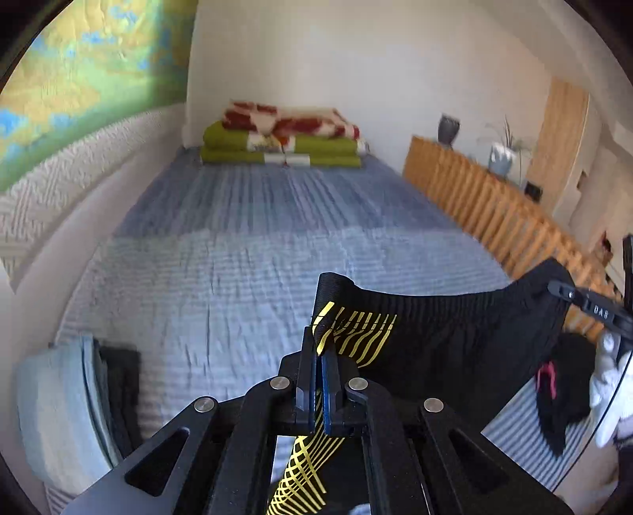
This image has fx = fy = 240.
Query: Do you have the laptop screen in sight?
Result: No.
Query: Find the striped bed and give the pixel.
Result: (245, 254)
